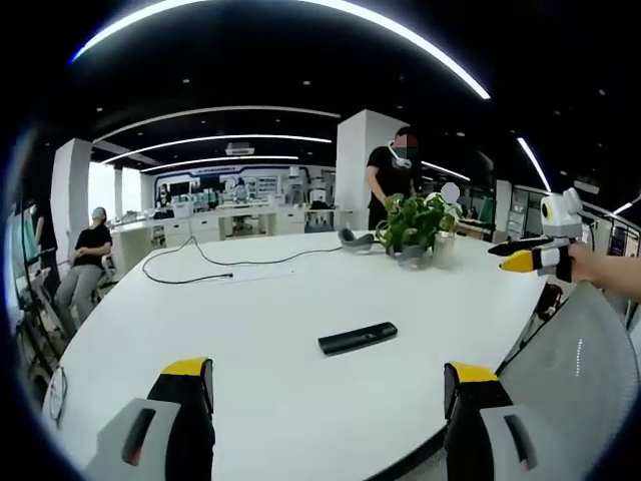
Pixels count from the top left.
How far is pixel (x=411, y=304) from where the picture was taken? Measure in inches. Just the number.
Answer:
19.4
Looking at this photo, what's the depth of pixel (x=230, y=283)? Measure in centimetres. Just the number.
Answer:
57.1
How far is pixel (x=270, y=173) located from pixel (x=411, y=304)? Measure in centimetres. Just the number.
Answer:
382.0
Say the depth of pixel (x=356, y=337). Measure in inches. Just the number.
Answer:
14.1
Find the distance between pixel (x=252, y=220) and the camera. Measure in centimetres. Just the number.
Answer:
300.0
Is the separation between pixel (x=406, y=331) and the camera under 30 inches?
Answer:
yes
